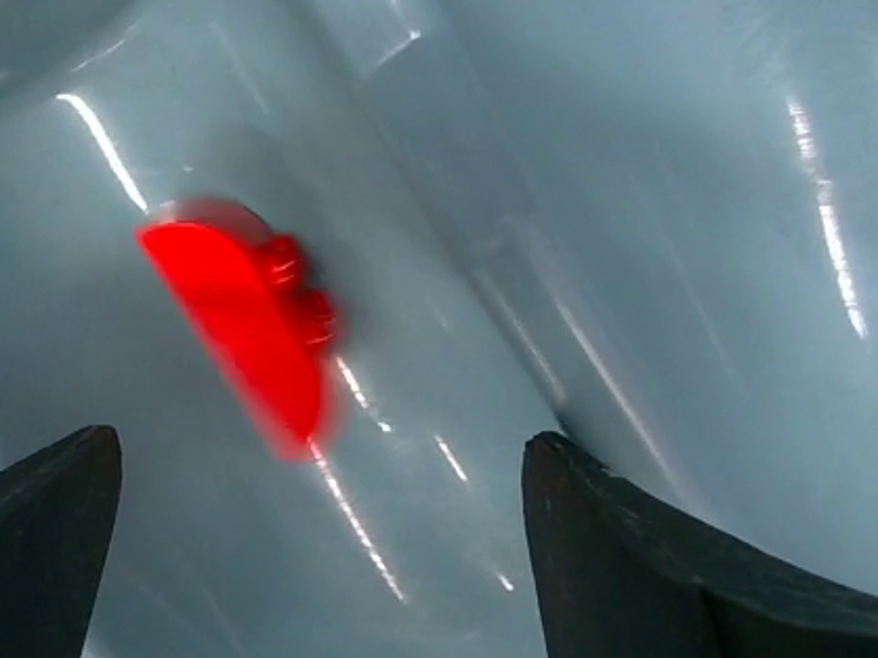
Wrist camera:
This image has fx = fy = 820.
Does the width of the red lego at (244,316) fall short of 5 centimetres?
[1] No
[2] Yes
-> [2] Yes
Tell me which way the red lego at (244,316) should move sideways to be centred in the frame.
[1] right
[2] left
-> [1] right
